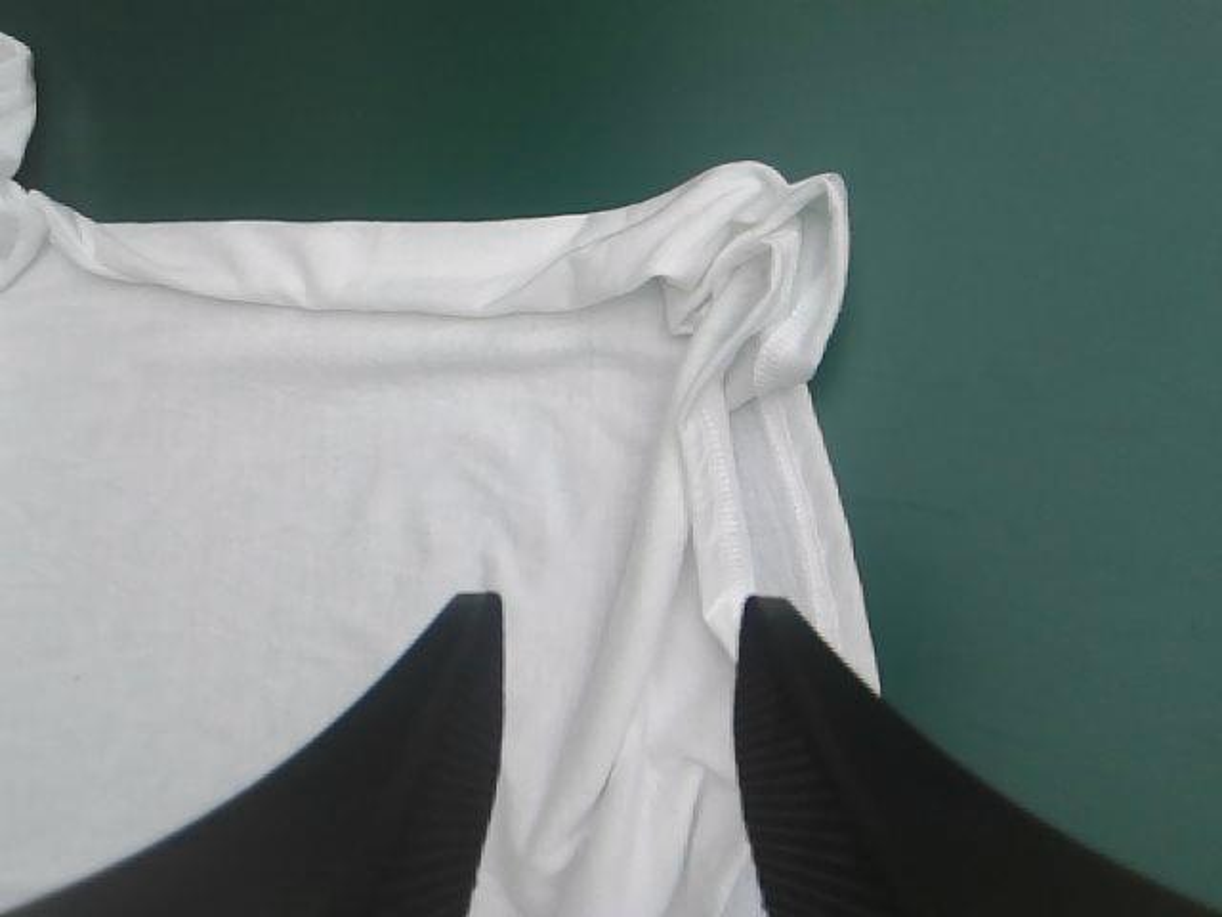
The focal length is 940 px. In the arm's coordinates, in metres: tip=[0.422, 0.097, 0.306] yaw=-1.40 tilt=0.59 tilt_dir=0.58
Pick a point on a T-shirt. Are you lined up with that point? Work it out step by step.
T-shirt: at (342, 440)
Going straight down, the gripper lands at: (768, 613)
Error right in the image ≈ -0.170 m
Error up in the image ≈ 0.064 m
Image right, in the arm's axes = (cos(yaw), sin(yaw)) = (cos(-1.40), sin(-1.40)) = (0.170, -0.985)
Image up, in the arm's axes = (-sin(yaw), cos(yaw)) = (0.985, 0.170)
Move = error right · image right + error up · image up = -0.170 · (0.170, -0.985) + 0.064 · (0.985, 0.170) = (0.034, 0.178) m
Target = tip + move = (0.422, 0.097) + (0.034, 0.178) = (0.456, 0.275) m
Length of the move = √(0.034² + 0.178²) = 0.181 m
Lined up (within 0.02 m)? 0.181 ≥ 0.02, so no
